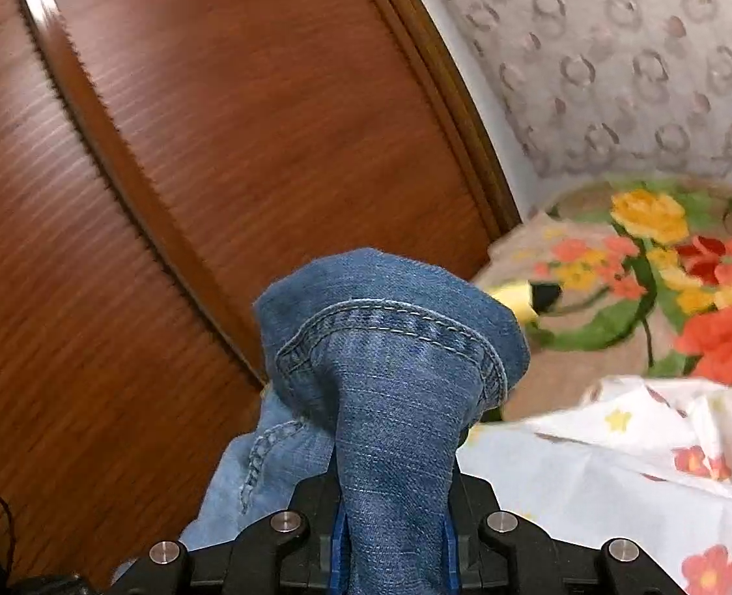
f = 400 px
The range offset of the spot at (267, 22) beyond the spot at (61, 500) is 166 millimeters.
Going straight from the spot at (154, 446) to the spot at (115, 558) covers 239 millimeters.
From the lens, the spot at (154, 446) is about 587 millimeters away.
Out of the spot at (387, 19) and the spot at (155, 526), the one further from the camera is the spot at (387, 19).
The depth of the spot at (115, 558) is 519 millimeters.
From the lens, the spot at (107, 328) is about 550 millimeters away.
